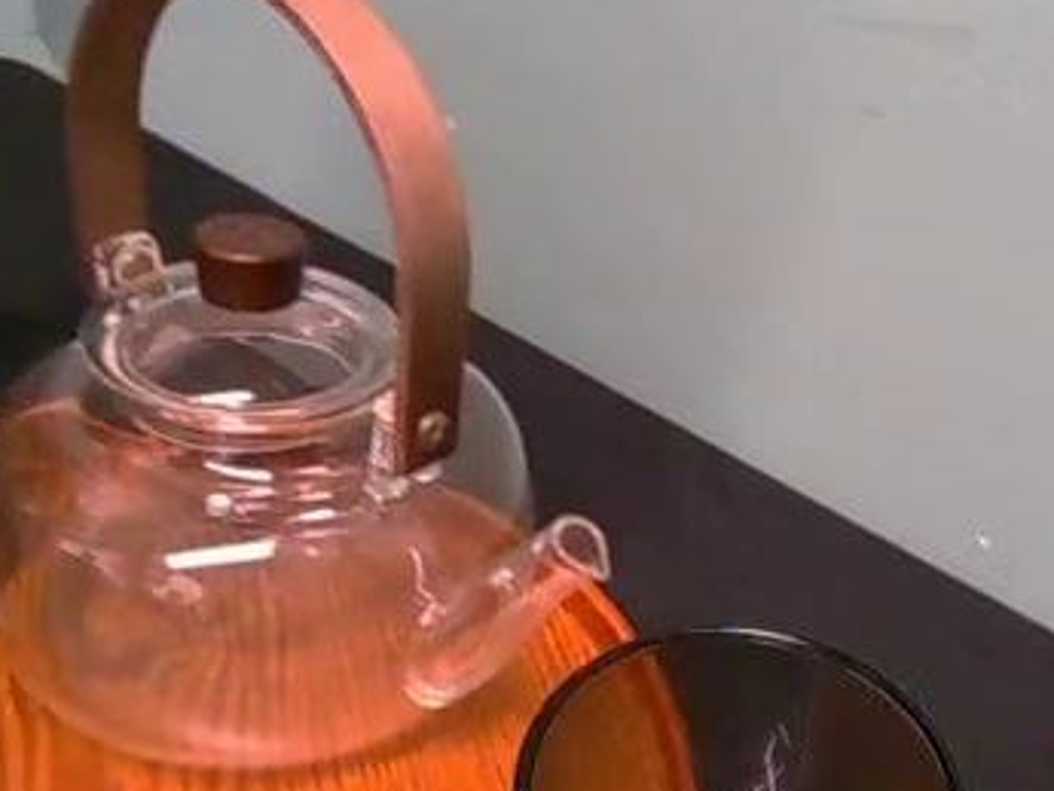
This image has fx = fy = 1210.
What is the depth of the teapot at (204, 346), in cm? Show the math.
Real size ≈ 18.8 cm
Endpoints: (82, 29), (360, 750)
Size in the image = sqrt((360 - 82)^2 + (750 - 29)^2) = 773 px
Depth = focal length * real size / size in the image = 1210 * 18.8 / 773 = 29.4 cm
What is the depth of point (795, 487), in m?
0.481
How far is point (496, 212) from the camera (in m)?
0.544
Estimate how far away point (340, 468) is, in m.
0.284
